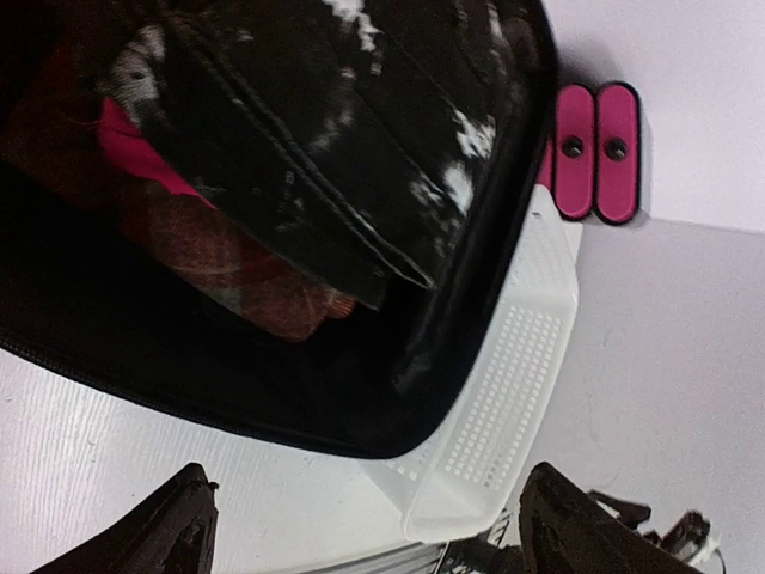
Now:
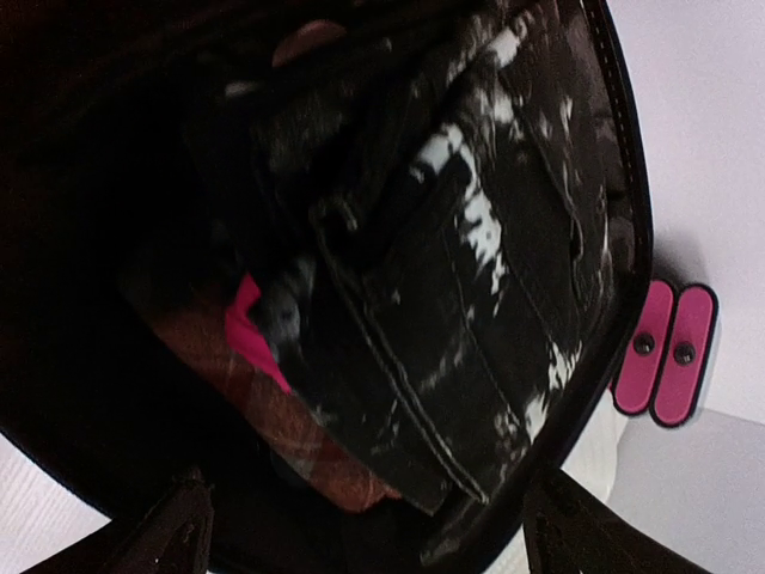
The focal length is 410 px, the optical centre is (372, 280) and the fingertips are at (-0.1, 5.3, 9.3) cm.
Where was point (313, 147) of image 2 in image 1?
out of view
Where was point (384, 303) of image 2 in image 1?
[232, 40]
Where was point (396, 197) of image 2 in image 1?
out of view
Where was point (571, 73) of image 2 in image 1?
out of view
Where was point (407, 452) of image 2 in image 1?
[321, 233]
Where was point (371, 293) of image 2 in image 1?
[214, 30]
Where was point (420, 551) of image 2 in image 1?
[391, 379]
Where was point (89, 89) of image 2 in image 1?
out of view
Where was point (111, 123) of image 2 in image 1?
out of view
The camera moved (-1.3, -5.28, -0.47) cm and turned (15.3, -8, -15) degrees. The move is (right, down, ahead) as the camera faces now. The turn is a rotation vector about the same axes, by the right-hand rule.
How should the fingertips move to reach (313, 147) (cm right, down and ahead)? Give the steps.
Same point in image 1: out of view, so can't triangulate
Estimated depth ≈ 11.8 cm
Right of the camera ≈ -1.8 cm
Down from the camera ≈ -4.0 cm
From the fingertips = (right, down, depth) - fingertips = (-1.8, -4.0, 11.8) - (-0.1, 5.3, 9.3) = (-1.7, -9.3, 2.5) cm
Would the fingertips close on that exact spot? no
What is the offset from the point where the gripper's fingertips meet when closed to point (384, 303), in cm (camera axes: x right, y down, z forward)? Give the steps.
Same point in image 1: (232, 40)
Lens distortion: too large to triangulate
Estimated depth ≈ 12.3 cm
Right of the camera = (x - centre x) · depth / focal length = (384 - 372) · 12.3 / 410 = 0.4 cm
Down from the camera = (y - centre y) · depth / focal length = (303 - 280) · 12.3 / 410 = 0.7 cm
From the fingertips = (right, down, depth) - fingertips = (0.4, 0.7, 12.3) - (-0.1, 5.3, 9.3) = (0.5, -4.6, 3.0) cm
Would the fingertips close on that exact spot? no
